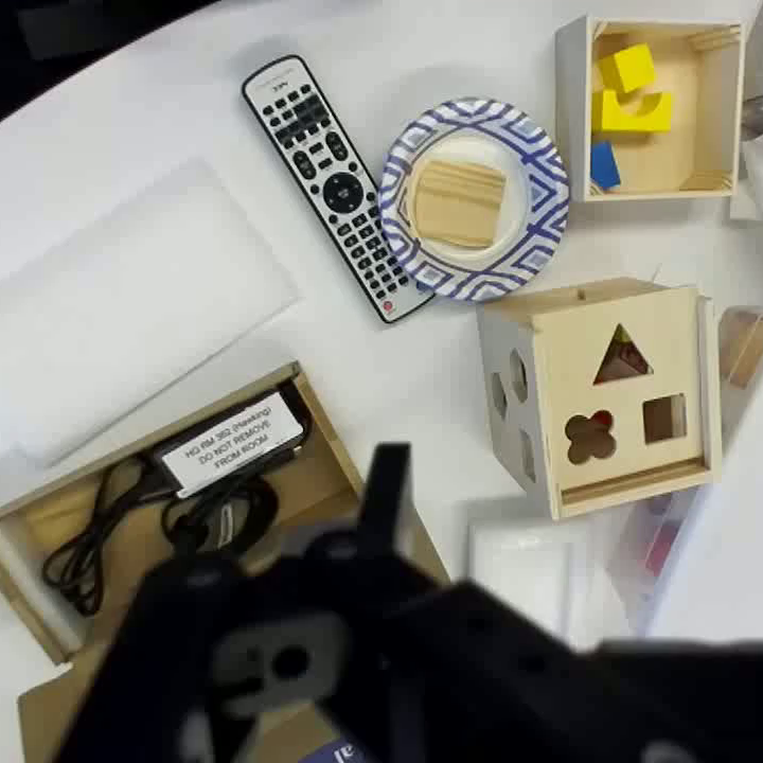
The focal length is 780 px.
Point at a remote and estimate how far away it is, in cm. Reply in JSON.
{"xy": [298, 138], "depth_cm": 56.5}
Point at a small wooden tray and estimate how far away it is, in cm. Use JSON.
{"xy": [574, 117], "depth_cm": 59.8}
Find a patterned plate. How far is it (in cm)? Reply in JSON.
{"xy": [546, 202], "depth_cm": 61.9}
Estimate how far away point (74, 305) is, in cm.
57.0
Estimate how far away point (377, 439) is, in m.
0.654
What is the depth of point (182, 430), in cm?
58.5
